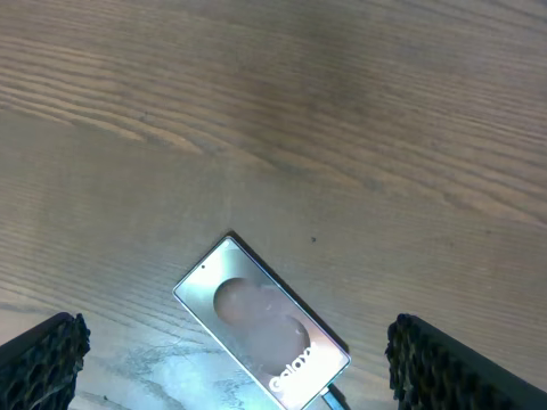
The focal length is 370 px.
the phone located at 234,295 left/right from fingers: Left 0.4 cm.
camera-to-phone located at 234,295 distance: 35.0 cm.
